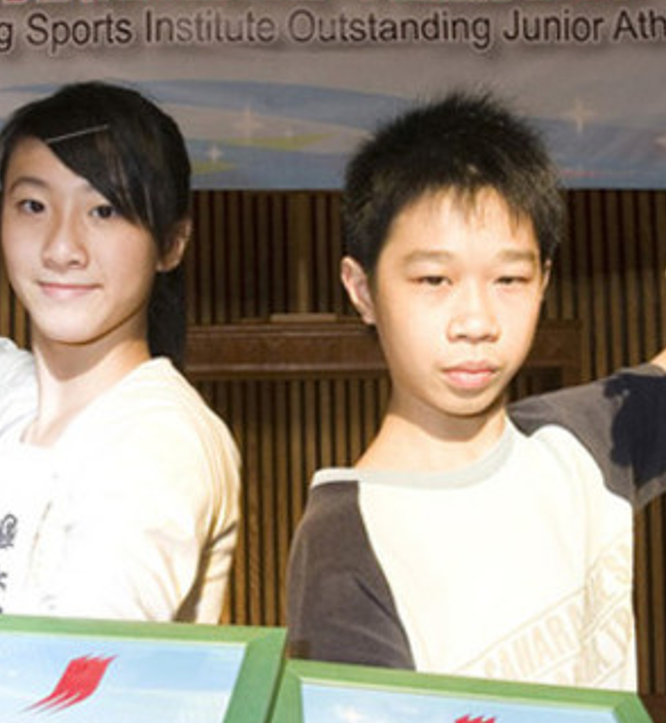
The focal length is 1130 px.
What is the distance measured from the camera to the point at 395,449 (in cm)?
130

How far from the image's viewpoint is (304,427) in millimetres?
5498

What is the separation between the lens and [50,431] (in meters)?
1.23

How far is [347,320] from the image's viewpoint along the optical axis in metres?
3.73

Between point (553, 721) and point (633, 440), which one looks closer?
point (553, 721)

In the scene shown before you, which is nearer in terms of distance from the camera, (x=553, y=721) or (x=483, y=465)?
(x=553, y=721)

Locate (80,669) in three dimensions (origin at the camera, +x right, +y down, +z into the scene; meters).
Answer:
(-0.20, 0.24, 0.86)

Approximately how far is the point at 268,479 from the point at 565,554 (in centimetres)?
426

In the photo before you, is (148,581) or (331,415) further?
(331,415)

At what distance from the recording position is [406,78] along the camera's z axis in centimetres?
422

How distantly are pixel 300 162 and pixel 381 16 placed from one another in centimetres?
60

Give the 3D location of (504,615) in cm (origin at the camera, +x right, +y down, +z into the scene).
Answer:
(18, 27, 117)

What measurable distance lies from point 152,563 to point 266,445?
14.6ft

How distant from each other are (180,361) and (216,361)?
247 cm

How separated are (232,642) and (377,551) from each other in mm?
316

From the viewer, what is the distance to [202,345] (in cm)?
385

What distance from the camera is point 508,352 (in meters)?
1.24

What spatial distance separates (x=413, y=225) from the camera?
1266mm

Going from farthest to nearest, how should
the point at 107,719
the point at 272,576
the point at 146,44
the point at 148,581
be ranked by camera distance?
the point at 272,576, the point at 146,44, the point at 148,581, the point at 107,719

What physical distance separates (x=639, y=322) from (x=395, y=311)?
14.7 ft

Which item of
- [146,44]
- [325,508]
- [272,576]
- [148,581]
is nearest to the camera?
[148,581]

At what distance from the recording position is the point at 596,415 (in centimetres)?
138

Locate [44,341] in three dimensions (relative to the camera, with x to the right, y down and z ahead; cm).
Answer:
(-33, -2, 126)
